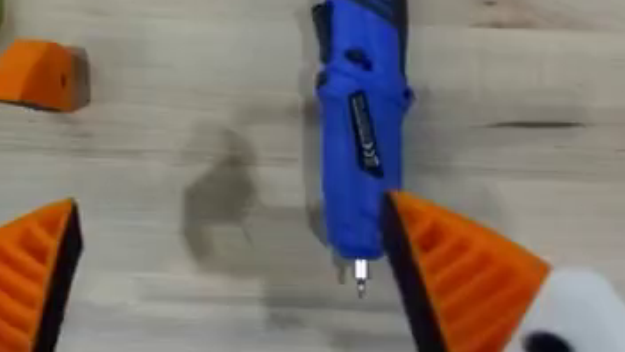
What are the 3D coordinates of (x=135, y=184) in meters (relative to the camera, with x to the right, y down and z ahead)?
(-0.113, 0.005, 0.405)

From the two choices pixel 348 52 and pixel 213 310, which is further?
pixel 213 310

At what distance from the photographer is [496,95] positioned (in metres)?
0.420

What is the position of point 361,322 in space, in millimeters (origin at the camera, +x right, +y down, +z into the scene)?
(29, 93, 420)

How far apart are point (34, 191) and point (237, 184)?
131 mm

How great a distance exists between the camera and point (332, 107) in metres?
0.376

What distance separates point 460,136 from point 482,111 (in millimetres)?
20

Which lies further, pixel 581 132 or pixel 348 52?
pixel 581 132

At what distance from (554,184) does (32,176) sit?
1.077 feet

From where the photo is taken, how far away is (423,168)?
41.9 centimetres

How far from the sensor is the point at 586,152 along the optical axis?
426 mm

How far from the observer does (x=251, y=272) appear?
413 millimetres

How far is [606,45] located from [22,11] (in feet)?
1.196

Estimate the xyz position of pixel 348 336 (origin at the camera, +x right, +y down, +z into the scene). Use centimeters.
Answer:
(2.2, 10.2, 42.0)

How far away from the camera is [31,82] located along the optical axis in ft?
1.061

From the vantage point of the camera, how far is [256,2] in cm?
40.6

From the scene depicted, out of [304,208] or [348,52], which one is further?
[304,208]

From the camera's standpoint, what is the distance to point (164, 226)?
40.7cm

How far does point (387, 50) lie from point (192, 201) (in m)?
0.150

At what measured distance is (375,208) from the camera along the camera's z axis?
0.371 meters

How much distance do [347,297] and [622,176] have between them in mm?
184
